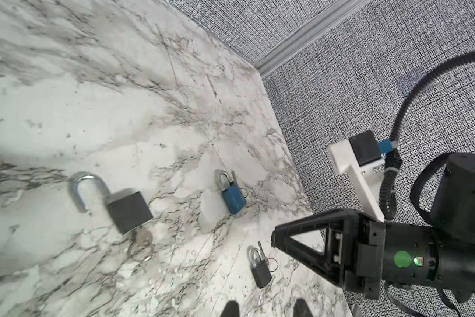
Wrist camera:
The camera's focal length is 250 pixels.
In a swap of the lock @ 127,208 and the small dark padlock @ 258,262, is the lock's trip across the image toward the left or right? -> right
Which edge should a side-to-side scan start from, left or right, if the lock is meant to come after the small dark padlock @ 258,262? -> right
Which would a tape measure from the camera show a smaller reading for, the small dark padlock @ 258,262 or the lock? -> the lock
